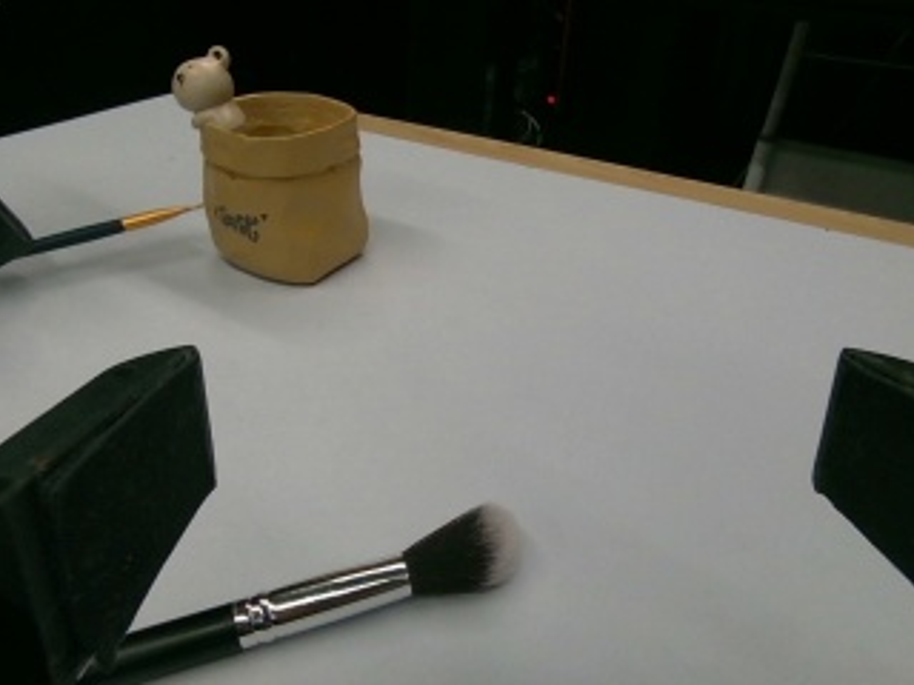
Between the black-handled makeup brush and the cup, the lens is nearest to the black-handled makeup brush.
The physical width of the cup comes out to 77mm.
The vector from the cup near (281, 184) to the black-handled makeup brush near (338, 592) has a length of 190mm.
